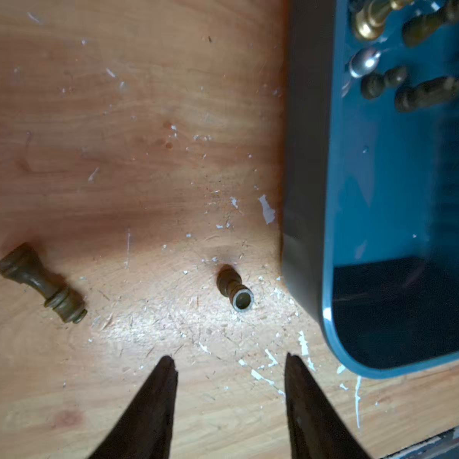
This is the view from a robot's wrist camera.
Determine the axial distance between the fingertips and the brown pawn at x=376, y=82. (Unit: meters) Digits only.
0.136
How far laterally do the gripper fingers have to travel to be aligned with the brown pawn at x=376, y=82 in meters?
right 0.103
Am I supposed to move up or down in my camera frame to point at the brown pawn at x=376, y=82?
up
